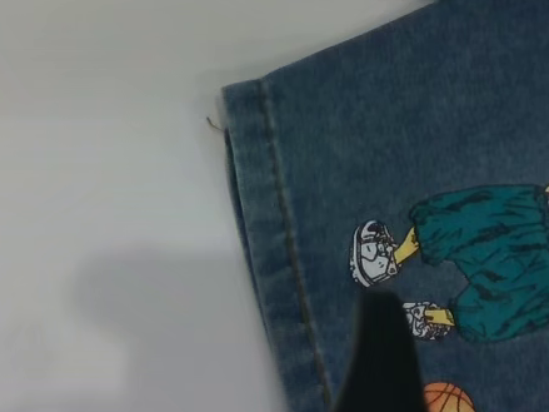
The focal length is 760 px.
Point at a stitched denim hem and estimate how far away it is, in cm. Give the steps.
Position in the image: (261, 207)
Edge pixels: (252, 273), (297, 264)
Apparent size = sqrt((297 - 252)^2 + (273 - 264)^2) = 46 px
Actual size: about 1.7 cm
Depth = focal length * actual size / apparent size = 760 * 1.7 / 46 = 28.1 cm
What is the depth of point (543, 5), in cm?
31.1
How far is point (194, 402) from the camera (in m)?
0.275
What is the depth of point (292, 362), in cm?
27.8
